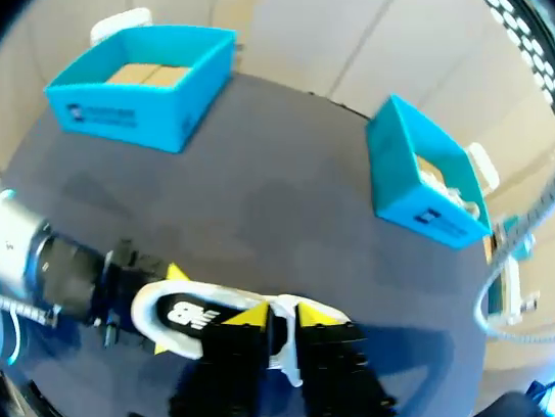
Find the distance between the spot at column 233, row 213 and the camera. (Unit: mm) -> Approximately 342 mm
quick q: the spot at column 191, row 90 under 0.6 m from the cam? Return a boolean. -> True
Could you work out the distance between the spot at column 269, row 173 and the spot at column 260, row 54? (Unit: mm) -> Approximately 1521 mm
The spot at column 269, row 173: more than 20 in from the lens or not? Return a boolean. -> False
